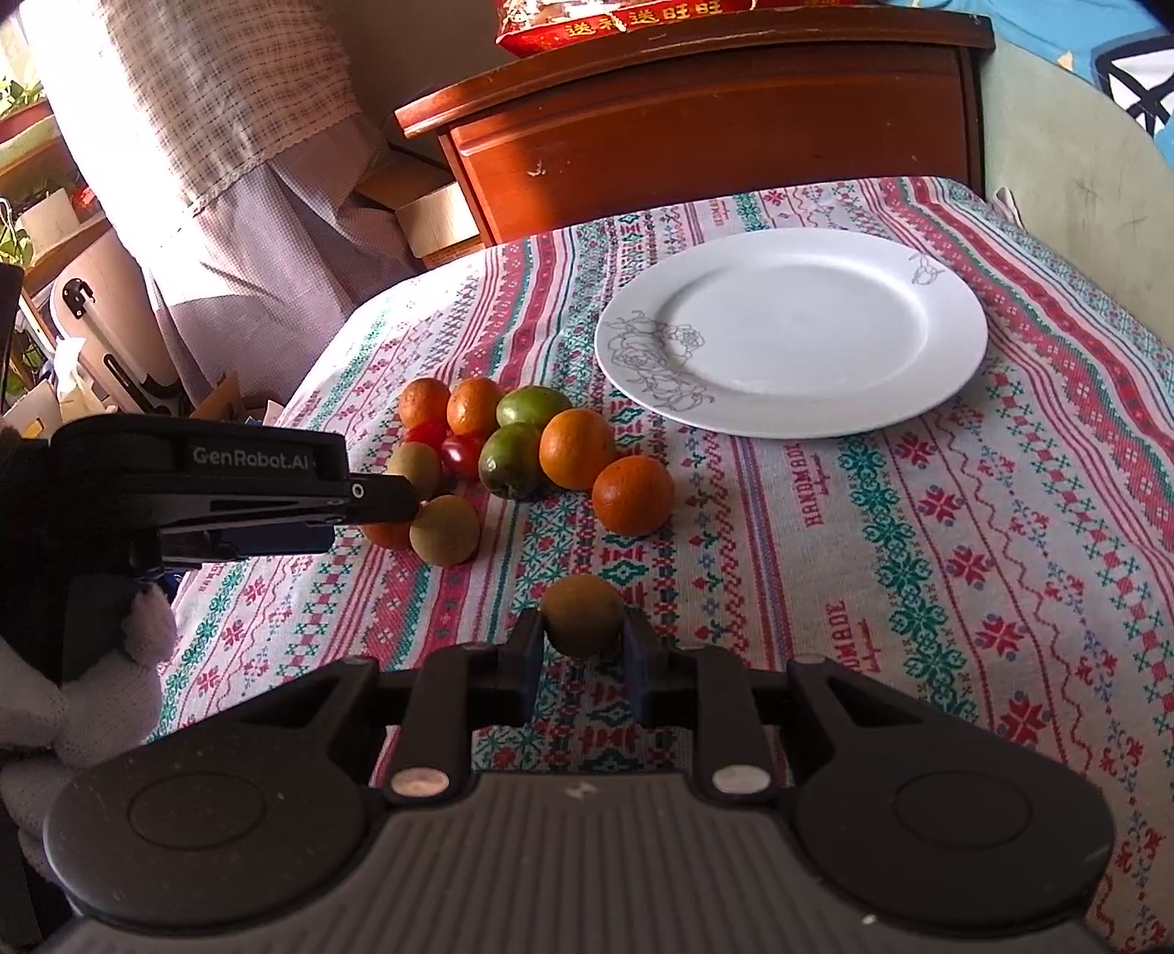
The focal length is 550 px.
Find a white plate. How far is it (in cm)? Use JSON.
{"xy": [780, 332], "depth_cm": 25.5}
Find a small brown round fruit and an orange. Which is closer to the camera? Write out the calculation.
Small brown round fruit: pixel (580, 607), depth ~ 13.2 cm
Orange: pixel (577, 448), depth ~ 21.0 cm
Comparison: 13.2 < 21.0
Closer to the camera: small brown round fruit
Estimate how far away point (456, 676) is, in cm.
8.5
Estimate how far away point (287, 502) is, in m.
0.136
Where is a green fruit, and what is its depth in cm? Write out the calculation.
Pixel: (507, 465)
Endpoints: (507, 425), (513, 499)
Apparent span = sqrt((513 - 507)**2 + (499 - 425)**2) = 74 px
Actual span ~ 3.1 cm
Depth = focal length * actual span / apparent span = 550 * 3.1 / 74 = 23.0 cm
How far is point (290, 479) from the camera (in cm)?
13.1
